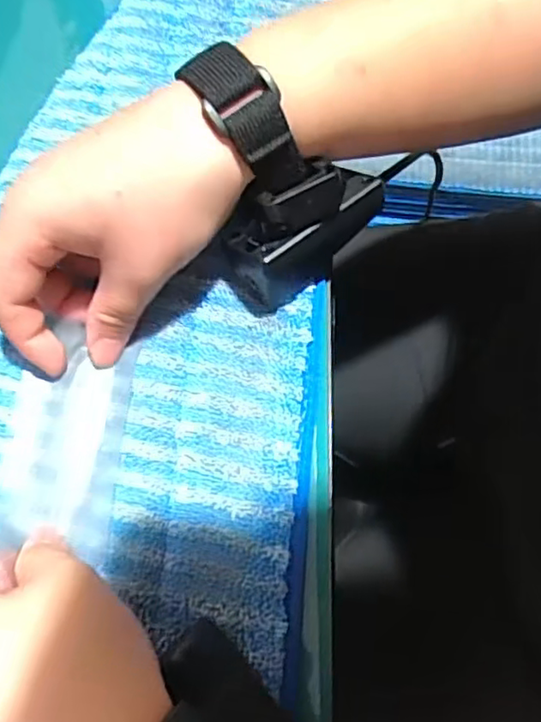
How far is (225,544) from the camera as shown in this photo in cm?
24.4

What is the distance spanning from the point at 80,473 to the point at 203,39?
234mm

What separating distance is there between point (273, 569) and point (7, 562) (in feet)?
0.316

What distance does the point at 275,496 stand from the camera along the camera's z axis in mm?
250

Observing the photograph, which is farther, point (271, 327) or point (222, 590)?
point (271, 327)

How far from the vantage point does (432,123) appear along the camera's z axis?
25.8 centimetres

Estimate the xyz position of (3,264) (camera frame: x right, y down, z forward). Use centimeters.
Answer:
(-9.8, -3.5, 24.2)

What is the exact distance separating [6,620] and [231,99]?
0.181 metres

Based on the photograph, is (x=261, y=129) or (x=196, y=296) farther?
(x=196, y=296)

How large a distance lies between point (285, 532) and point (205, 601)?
1.53 inches

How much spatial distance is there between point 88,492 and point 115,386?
1.79 inches

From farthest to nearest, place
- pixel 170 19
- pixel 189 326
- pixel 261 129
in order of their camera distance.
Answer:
pixel 170 19, pixel 189 326, pixel 261 129

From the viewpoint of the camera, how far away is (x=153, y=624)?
240 mm

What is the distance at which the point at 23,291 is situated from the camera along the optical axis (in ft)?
0.821

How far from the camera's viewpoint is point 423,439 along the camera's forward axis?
406 mm

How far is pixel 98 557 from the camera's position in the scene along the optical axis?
0.249 meters

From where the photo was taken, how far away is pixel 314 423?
26.6 centimetres

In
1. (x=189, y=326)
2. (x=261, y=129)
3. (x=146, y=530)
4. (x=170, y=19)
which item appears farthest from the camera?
(x=170, y=19)

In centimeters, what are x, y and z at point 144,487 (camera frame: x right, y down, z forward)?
(-5.0, 5.2, 25.8)

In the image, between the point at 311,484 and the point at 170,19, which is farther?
the point at 170,19

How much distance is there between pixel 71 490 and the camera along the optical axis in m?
0.261

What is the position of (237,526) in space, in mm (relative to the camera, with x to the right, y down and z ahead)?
(-12, 65, 246)

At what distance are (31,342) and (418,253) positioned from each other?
304mm
